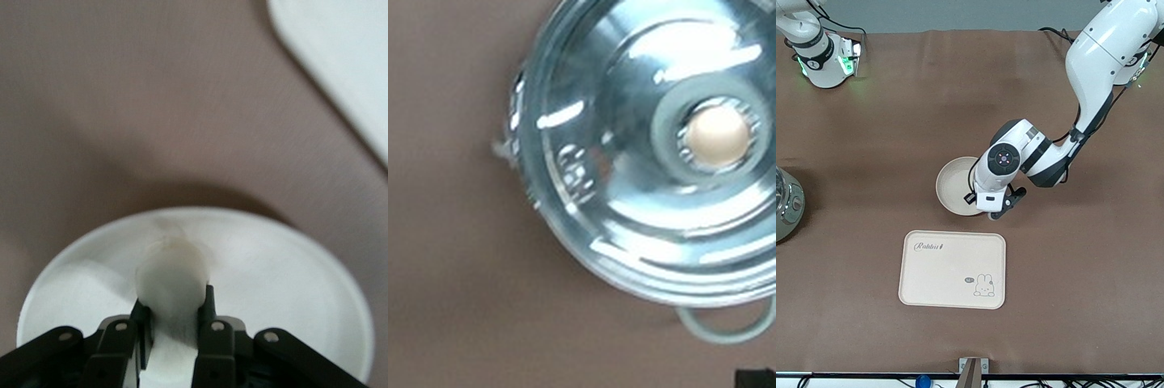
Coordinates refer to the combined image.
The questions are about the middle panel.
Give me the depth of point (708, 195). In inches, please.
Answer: The camera is 22.2 in from point (708, 195).
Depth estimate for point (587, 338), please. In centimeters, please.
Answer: Point (587, 338) sits about 65.9 cm away.
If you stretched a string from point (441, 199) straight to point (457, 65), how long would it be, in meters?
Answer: Close to 0.111 m.
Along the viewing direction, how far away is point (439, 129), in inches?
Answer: 24.6 in or so.
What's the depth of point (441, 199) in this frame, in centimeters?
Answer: The depth is 63.7 cm.
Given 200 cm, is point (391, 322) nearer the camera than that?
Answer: Yes
